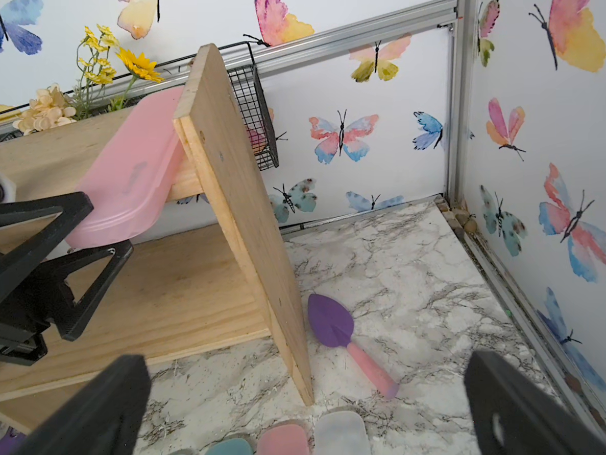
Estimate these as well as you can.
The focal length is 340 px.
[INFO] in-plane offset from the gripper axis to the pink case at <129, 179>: left: 12.8 cm / down: 2.6 cm
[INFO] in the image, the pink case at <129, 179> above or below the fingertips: above
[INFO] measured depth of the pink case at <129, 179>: 25.6 cm
